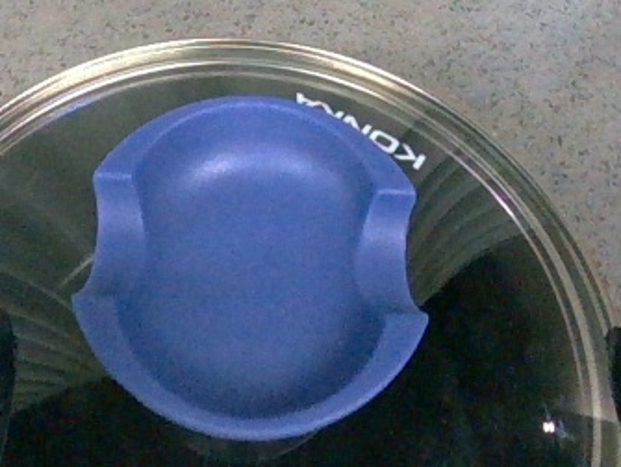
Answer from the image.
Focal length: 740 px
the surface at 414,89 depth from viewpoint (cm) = 20
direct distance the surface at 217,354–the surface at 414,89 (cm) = 11
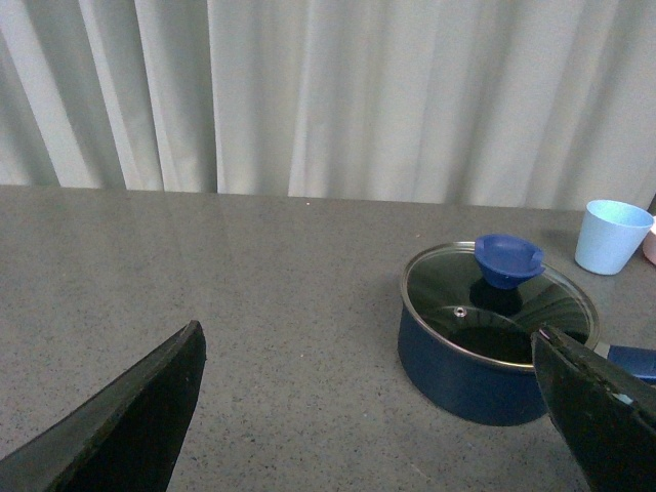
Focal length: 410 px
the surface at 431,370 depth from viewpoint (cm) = 35
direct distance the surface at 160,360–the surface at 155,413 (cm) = 1
